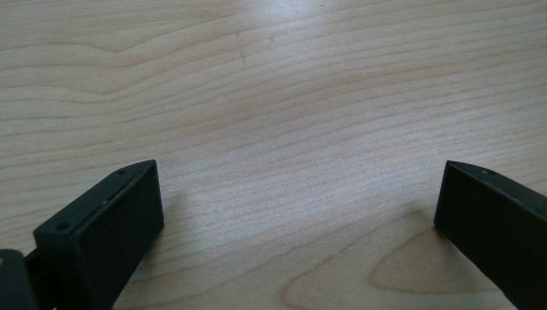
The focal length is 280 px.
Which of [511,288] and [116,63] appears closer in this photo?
[511,288]

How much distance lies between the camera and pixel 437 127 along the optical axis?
0.113 meters

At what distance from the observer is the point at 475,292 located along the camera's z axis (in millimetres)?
87

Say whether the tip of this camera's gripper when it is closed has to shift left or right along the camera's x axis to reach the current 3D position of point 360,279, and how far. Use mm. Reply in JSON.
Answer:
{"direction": "right", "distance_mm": 18}

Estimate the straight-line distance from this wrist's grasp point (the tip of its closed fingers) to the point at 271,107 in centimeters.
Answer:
2.9

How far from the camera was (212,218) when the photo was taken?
9.7cm

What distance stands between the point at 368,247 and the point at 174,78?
10.4cm

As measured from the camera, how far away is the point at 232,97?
119 millimetres

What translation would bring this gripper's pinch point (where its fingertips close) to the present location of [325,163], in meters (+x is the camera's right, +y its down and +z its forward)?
(0.010, -0.004, -0.008)

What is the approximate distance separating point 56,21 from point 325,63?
137 mm

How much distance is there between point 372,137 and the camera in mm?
111

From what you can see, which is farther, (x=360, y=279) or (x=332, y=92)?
(x=332, y=92)

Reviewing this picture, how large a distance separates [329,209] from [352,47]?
80 millimetres

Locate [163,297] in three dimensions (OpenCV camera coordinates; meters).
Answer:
(-0.035, 0.045, 0.087)

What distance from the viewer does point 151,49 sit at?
13.1 centimetres

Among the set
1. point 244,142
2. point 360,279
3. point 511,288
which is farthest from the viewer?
point 244,142

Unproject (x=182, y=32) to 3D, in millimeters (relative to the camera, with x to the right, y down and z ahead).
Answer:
(-45, -60, 136)

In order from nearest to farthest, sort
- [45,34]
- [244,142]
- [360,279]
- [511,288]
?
1. [511,288]
2. [360,279]
3. [244,142]
4. [45,34]

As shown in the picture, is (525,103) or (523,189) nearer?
(523,189)

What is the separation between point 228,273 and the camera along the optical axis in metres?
0.090

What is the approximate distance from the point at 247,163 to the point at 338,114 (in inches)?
1.69

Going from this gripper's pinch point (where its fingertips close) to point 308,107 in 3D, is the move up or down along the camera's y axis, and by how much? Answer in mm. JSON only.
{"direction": "up", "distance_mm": 27}

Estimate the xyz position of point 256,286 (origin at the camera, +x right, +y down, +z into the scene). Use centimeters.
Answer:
(-0.6, 4.1, 8.8)

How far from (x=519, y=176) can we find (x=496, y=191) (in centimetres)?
5.5

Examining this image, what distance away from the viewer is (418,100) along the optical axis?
0.118m

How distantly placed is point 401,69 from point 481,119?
0.039 m

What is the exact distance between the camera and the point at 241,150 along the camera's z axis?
0.356 feet
